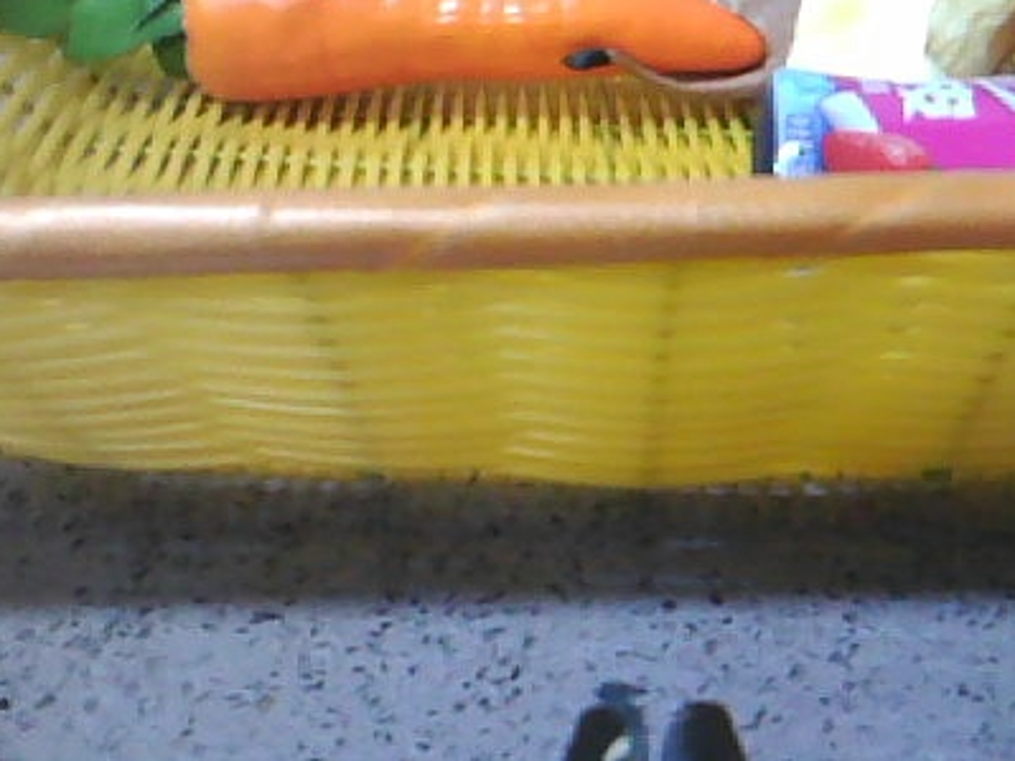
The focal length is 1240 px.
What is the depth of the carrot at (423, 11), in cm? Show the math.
Real span ≈ 13.1 cm
Edges: (184, 11), (728, 11)
Span in the image = 728 − 184 = 544 px
Distance = focal length × real span / span in the image = 1240 × 13.1 / 544 = 29.9 cm
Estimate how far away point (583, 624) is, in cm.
18.5
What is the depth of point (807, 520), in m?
0.204
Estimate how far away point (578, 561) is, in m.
0.196
